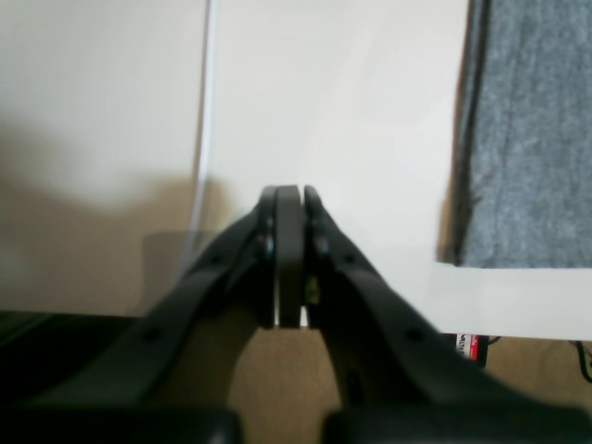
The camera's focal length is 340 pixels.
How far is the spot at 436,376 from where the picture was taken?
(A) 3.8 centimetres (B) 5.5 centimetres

B

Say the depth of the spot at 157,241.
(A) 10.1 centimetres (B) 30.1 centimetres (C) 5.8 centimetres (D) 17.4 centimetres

D

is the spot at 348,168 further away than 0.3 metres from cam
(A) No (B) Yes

A

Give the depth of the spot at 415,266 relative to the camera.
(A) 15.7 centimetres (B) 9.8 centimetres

A

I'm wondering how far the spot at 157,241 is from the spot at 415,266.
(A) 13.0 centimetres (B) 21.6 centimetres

A

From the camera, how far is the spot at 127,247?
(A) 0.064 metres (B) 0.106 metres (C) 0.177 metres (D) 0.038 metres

C

